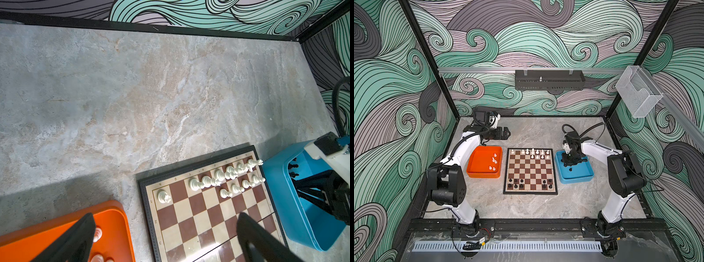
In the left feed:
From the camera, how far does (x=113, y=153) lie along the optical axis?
0.831ft

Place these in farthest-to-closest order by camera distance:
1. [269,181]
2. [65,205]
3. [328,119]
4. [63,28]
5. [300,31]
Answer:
[300,31] > [328,119] > [269,181] > [63,28] > [65,205]

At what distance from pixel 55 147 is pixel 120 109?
0.391ft

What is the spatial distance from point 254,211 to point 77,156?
1.185 feet

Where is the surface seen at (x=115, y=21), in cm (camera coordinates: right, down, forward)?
(-13.9, -23.8, 33.9)

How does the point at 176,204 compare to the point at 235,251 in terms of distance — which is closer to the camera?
the point at 176,204

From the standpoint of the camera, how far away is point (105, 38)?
0.300 metres

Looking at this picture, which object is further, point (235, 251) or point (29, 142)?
point (235, 251)

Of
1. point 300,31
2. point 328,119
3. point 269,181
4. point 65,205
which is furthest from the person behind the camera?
point 300,31

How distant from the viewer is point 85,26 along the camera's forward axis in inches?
11.75

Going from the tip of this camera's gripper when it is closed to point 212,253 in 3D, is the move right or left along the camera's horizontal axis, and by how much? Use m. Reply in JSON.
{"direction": "right", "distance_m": 0.073}

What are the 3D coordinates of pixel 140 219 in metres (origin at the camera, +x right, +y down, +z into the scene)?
(-0.060, 0.141, 0.244)

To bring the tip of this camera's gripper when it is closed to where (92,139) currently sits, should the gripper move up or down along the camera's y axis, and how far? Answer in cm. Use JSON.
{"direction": "up", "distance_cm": 4.0}

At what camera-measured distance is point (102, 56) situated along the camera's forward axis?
0.288m

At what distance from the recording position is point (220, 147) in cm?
34.7

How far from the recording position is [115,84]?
0.937 feet

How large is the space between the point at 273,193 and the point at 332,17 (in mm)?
655

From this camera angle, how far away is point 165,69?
13.41 inches

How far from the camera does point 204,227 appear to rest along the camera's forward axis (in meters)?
0.269

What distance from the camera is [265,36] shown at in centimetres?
56.8

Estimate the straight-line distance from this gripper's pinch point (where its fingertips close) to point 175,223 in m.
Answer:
0.185

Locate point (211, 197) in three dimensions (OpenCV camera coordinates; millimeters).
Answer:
(71, 122, 290)

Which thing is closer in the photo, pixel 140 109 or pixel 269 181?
pixel 140 109

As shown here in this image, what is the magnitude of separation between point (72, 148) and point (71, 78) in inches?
4.71

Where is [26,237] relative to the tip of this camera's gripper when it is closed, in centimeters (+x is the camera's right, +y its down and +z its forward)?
(-15.1, 5.3, 5.1)

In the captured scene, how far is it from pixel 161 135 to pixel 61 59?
223 mm

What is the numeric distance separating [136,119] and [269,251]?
0.845 feet
